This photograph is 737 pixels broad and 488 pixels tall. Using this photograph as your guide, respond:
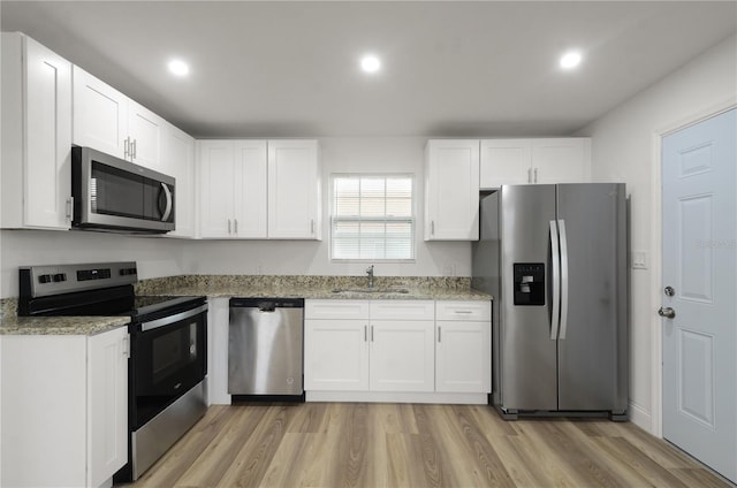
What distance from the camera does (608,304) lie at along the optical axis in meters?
2.67

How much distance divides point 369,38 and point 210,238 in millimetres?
2432

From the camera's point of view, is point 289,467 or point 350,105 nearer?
point 289,467

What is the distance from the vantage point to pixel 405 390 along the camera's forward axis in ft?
9.80

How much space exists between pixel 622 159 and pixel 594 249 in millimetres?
834

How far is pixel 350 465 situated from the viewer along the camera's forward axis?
212cm

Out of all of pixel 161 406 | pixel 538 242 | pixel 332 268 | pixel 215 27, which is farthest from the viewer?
pixel 332 268

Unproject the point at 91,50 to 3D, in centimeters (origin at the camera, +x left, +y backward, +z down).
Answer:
(170, -208, -119)

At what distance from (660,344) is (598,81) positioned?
1.96 metres

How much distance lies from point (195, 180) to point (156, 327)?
1677 mm

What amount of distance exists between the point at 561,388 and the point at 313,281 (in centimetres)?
246

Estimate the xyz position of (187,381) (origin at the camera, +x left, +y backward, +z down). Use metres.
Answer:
(1.36, -2.53, 1.03)

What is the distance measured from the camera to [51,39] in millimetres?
1990

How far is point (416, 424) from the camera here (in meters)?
2.65

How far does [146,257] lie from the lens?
10.1 ft

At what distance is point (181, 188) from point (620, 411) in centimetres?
414

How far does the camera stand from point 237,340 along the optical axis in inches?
118

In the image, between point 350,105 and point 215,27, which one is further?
point 350,105

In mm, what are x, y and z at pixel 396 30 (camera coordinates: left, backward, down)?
(-157, -1877, -1187)

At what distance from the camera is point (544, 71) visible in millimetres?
2305

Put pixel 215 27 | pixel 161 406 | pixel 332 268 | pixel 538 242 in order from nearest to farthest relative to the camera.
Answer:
pixel 215 27 < pixel 161 406 < pixel 538 242 < pixel 332 268

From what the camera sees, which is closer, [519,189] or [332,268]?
[519,189]

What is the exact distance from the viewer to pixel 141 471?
6.59ft
